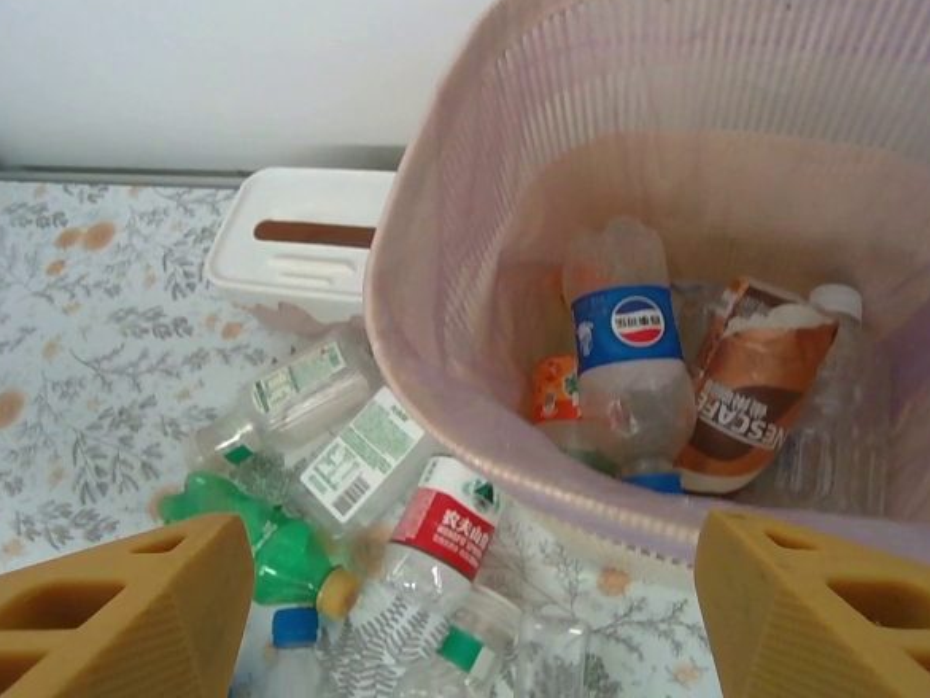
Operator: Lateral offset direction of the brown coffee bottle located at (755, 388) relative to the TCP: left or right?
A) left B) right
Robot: B) right
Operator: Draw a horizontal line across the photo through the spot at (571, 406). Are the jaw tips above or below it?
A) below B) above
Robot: A) below
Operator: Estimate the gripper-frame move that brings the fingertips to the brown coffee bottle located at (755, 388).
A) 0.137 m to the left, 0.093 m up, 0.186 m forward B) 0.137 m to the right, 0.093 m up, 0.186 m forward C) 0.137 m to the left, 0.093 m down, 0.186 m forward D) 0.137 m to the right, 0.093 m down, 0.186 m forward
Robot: D) 0.137 m to the right, 0.093 m down, 0.186 m forward
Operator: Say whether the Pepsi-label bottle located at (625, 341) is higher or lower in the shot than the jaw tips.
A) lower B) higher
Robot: B) higher
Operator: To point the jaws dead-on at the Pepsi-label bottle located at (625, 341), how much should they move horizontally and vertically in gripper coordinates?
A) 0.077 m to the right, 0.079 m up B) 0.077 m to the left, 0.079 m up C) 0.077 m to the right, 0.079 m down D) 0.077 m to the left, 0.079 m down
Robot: C) 0.077 m to the right, 0.079 m down
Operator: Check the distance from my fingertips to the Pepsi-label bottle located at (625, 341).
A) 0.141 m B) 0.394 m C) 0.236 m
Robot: C) 0.236 m
